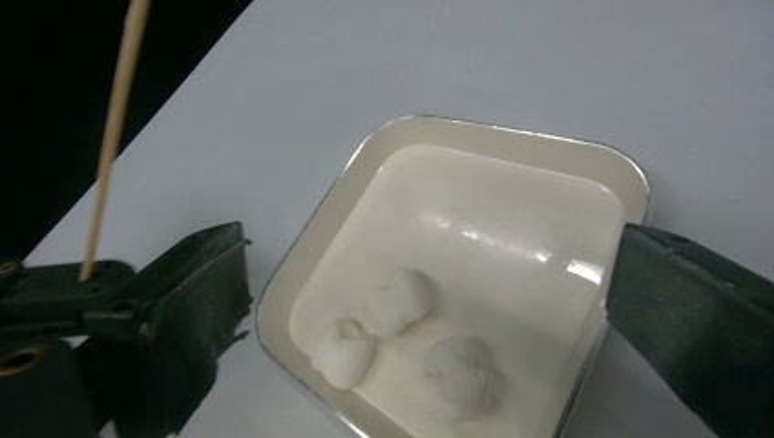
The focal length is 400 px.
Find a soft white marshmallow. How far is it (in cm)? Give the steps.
Pixel: (342, 356)
Endpoints: (329, 382), (358, 323)
Span in pixels = √((358 − 329)² + (382 − 323)²) = 66 px
True span ≈ 2.9 cm
Distance from the camera = focal length × true span / span in pixels = 400 × 2.9 / 66 = 17.6 cm
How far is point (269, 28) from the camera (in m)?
0.414
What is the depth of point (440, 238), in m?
0.200
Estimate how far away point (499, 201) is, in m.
0.196
